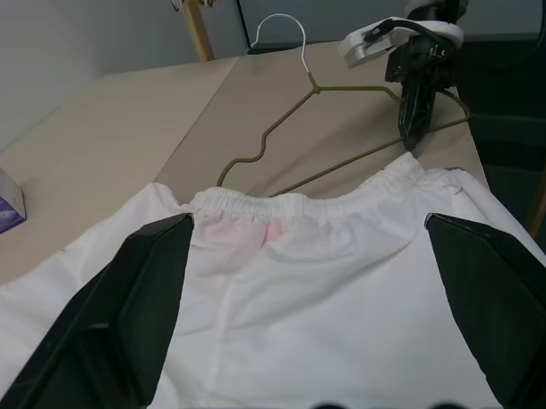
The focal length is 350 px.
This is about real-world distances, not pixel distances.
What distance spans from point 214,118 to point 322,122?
17.5 centimetres

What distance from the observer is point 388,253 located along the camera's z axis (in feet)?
0.911

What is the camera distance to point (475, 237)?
0.262 ft

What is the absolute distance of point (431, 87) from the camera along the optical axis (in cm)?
35.6

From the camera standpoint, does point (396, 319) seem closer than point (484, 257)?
No

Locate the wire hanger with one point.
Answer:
(343, 125)

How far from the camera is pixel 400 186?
0.321m

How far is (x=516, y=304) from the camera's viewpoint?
6.6cm

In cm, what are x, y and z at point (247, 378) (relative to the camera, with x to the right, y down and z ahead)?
(-1.7, 11.6, 23.1)

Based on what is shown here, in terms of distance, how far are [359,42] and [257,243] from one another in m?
0.221

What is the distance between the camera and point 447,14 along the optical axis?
353 mm

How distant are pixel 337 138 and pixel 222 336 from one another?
0.274 metres

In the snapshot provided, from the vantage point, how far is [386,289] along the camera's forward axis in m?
0.257

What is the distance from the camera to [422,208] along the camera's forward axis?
0.986ft

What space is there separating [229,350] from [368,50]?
0.303 meters

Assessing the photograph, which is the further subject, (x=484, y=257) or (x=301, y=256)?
(x=301, y=256)

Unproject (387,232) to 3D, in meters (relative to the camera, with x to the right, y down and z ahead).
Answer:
(0.095, 0.023, 0.293)

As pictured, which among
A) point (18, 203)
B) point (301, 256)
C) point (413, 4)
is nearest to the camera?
point (301, 256)
